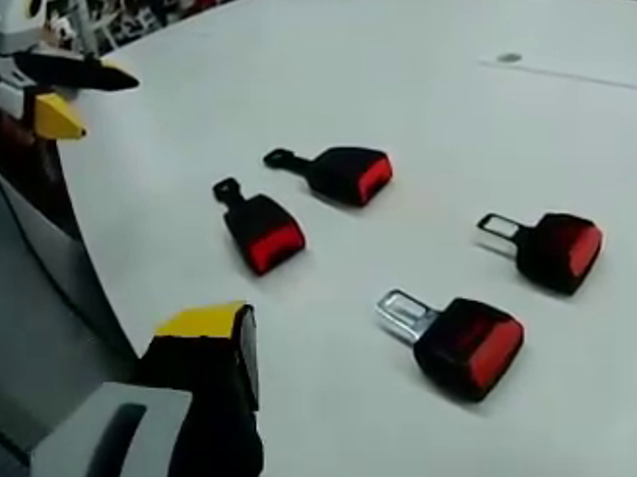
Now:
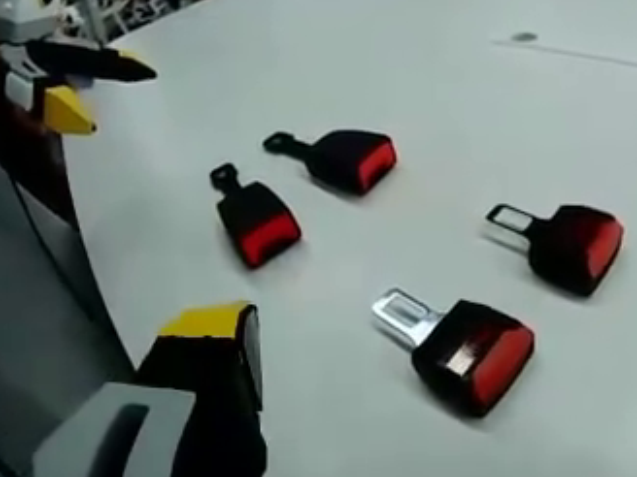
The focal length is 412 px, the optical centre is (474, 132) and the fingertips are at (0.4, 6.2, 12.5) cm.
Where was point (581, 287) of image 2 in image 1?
[565, 287]
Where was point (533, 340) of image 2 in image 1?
[522, 332]
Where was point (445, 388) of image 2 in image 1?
[444, 377]
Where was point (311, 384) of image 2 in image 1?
[318, 378]
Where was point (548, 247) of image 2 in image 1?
[534, 251]
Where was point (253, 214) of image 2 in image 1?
[259, 224]
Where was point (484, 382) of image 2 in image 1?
[480, 370]
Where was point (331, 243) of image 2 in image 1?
[333, 251]
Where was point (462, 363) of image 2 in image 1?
[459, 354]
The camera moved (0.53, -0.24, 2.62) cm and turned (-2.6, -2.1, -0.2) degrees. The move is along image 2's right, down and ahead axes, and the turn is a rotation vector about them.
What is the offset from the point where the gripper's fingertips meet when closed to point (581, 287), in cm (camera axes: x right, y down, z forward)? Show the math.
Same point in image 1: (565, 287)
Lens distortion: significant, but it mostly cancels in the depth
With the camera's turn undone = (565, 287) rotated by (2.6, 2.1, 0.2) degrees = (579, 268)
Disparity in y = 268 − 287 = -19 px
Pixels from centre = 268 − 132 = 136 px
Depth = (focal length × move down − pixels from centre × move ahead) ÷ disparity = (412 × (-0.24) − 136 × 2.62) ÷ (-19) = (-98.88 − 356.32) ÷ (-19) = -455.2 ÷ (-19) = 24.0 cm
Right of the camera ≈ 6.7 cm
Down from the camera ≈ 9.8 cm
Offset = (right, down, depth) − fingertips = (6.7, 9.8, 24.0) − (0.4, 6.2, 12.5) = (6.3, 3.6, 11.5) cm
Between the fingers? no
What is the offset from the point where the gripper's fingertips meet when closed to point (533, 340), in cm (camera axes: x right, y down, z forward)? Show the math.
Same point in image 1: (522, 332)
Lens distortion: significant, but it mostly cancels in the depth
With the camera's turn undone = (522, 332) rotated by (2.6, 2.1, 0.2) degrees = (536, 310)
Disparity in y = 310 − 340 = -30 px
Pixels from centre = 310 − 132 = 178 px
Depth = (focal length × move down − pixels from centre × move ahead) ÷ disparity = (412 × (-0.24) − 178 × 2.62) ÷ (-30) = (-98.88 − 466.36) ÷ (-30) = -565.24 ÷ (-30) = 18.8 cm
Right of the camera ≈ 3.0 cm
Down from the camera ≈ 10.6 cm
Offset = (right, down, depth) − fingertips = (3.0, 10.6, 18.8) − (0.4, 6.2, 12.5) = (2.6, 4.4, 6.3) cm
Between the fingers? no
